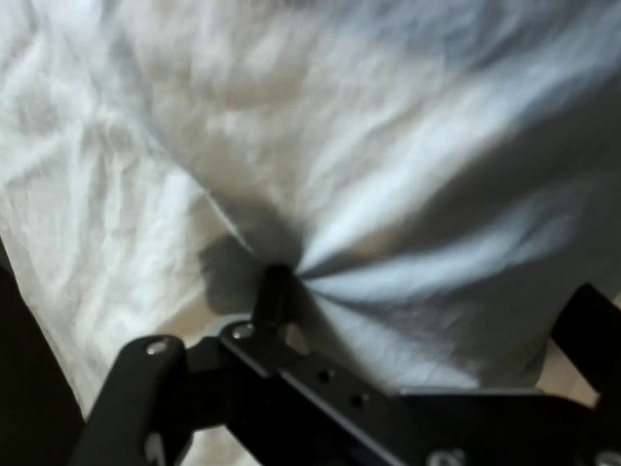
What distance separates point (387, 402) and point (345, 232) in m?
0.043

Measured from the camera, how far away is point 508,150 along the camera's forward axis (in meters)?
0.086

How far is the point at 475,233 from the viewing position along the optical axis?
10.0cm

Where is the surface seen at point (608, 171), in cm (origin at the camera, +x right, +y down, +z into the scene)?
(5.6, -1.2, 8.8)

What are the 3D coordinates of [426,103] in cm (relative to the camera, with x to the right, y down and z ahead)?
(2.3, -2.5, 9.3)

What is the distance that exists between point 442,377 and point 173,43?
0.109m

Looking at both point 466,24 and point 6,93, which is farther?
point 6,93

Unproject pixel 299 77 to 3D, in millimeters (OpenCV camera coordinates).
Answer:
(-2, -34, 104)

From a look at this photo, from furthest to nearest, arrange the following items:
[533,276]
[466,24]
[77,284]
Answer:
1. [77,284]
2. [533,276]
3. [466,24]

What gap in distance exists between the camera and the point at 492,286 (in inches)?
4.11

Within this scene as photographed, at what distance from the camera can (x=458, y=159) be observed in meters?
0.091

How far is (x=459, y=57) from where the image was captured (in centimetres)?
8.5

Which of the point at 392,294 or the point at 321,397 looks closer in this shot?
the point at 321,397

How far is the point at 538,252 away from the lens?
0.098 metres

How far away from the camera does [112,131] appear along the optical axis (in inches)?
5.88

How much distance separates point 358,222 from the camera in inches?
4.35

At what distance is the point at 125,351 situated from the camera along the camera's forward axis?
0.108m

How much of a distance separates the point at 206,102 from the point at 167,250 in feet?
0.178

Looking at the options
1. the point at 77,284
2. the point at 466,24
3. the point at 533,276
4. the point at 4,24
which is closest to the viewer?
the point at 466,24

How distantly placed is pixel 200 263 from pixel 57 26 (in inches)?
3.10

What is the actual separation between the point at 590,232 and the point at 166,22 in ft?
0.347

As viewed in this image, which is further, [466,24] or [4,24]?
[4,24]

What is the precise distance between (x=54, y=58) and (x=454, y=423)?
154 mm
